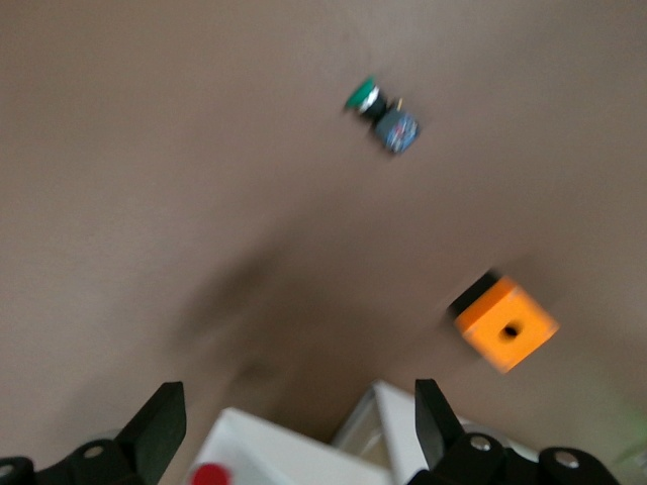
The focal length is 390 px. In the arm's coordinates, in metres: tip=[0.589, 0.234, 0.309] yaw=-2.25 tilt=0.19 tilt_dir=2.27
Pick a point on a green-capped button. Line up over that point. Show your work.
Green-capped button: pixel (379, 112)
Going straight down, the gripper lands at: (323, 216)
Error right in the image ≈ 0.060 m
Error up in the image ≈ 0.115 m
Image right, in the arm's axes = (cos(yaw), sin(yaw)) = (cos(-2.25), sin(-2.25)) = (-0.628, -0.778)
Image up, in the arm's axes = (-sin(yaw), cos(yaw)) = (0.778, -0.628)
Move = error right · image right + error up · image up = 0.060 · (-0.628, -0.778) + 0.115 · (0.778, -0.628) = (0.052, -0.119) m
Goal = tip + move = (0.589, 0.234) + (0.052, -0.119) = (0.641, 0.115) m
Length of the move = √(0.052² + (-0.119)²) = 0.130 m
Lined up already (within 0.02 m)? 0.130 ≥ 0.02, so no
